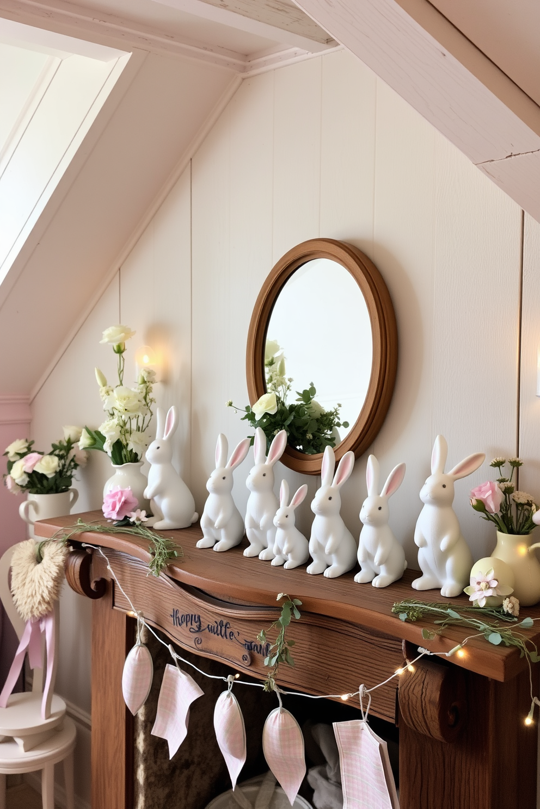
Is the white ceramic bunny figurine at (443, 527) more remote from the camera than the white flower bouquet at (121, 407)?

no

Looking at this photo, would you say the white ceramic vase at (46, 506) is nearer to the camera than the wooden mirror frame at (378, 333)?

no

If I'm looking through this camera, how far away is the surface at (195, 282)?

191.5 cm

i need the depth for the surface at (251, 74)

182.4 cm

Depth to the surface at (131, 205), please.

197.3 cm

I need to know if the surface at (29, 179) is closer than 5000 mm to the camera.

yes

